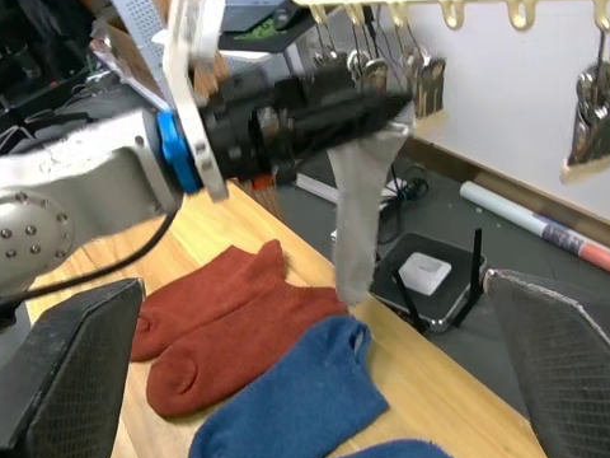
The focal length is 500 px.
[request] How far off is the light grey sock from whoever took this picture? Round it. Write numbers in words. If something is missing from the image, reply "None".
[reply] Thirty-six centimetres.
